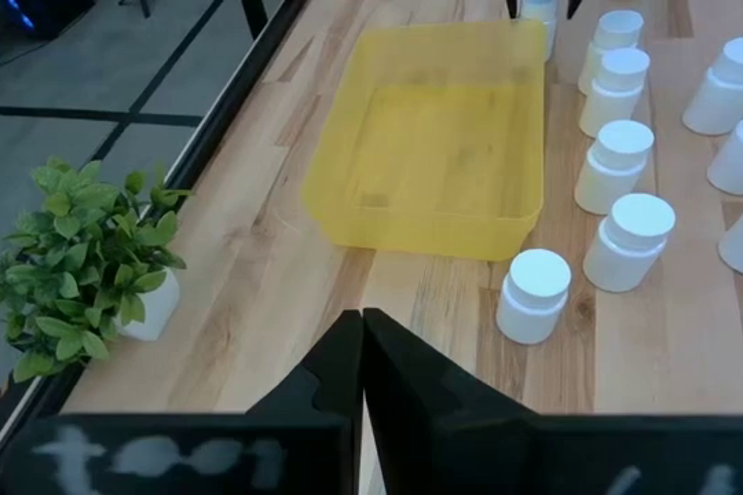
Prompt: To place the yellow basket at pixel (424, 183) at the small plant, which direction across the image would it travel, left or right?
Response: left

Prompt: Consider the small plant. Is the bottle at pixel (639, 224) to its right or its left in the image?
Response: right

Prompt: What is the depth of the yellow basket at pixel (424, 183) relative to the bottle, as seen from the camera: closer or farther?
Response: farther

